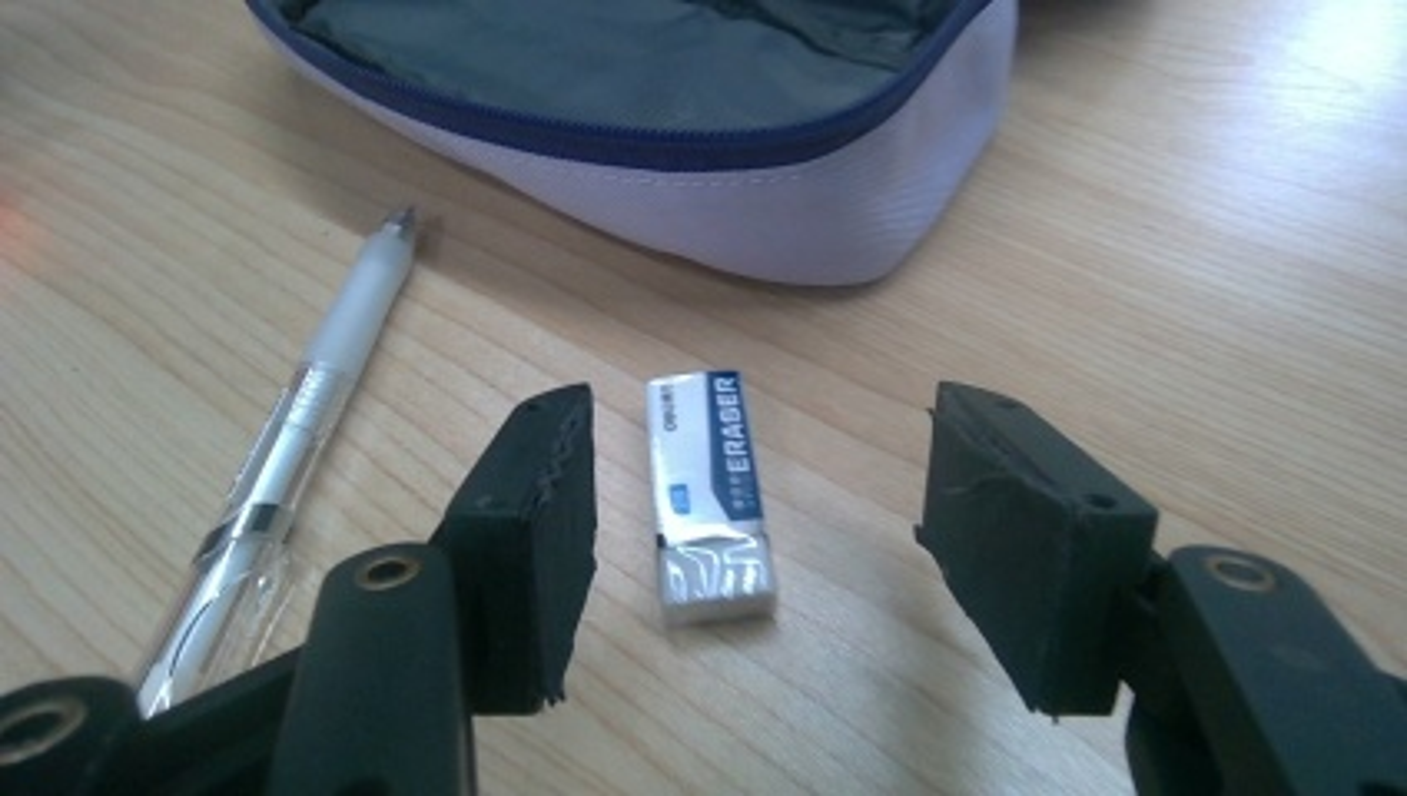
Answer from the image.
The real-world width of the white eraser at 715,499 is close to 0.017 m.
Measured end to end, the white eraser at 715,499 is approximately 0.044 m.
